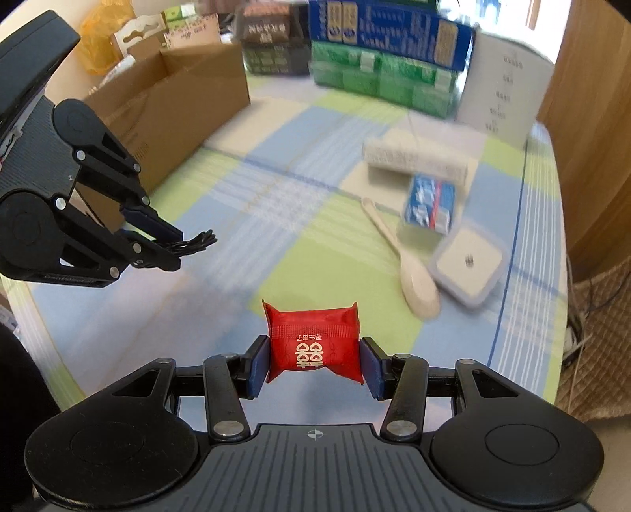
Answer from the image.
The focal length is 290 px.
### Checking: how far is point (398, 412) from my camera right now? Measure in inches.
Approx. 2.5 inches.

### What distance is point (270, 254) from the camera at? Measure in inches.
Approx. 11.7 inches.

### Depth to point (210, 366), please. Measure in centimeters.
Approx. 8.4 centimeters.

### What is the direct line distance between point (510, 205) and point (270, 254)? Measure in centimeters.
Approx. 31.7 centimeters.

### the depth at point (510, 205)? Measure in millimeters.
Approx. 325 millimeters.

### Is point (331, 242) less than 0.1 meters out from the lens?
Nope.

